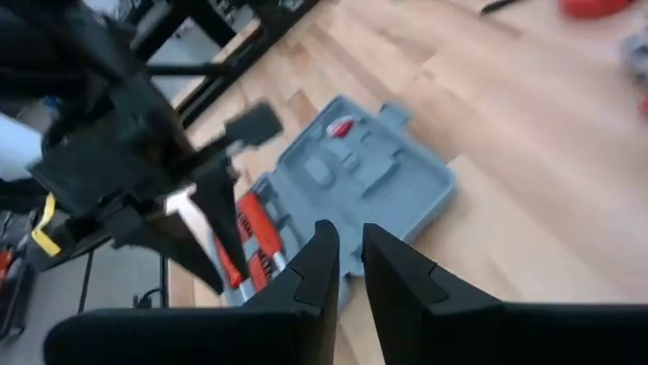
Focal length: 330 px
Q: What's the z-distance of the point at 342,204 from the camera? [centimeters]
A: 34.0 cm
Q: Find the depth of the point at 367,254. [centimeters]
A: 9.7 cm
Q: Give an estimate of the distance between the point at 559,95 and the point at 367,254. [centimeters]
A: 28.1 cm
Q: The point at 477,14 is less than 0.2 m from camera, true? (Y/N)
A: N
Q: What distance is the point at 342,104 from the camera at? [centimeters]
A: 41.2 cm
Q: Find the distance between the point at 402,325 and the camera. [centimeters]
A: 7.1 cm
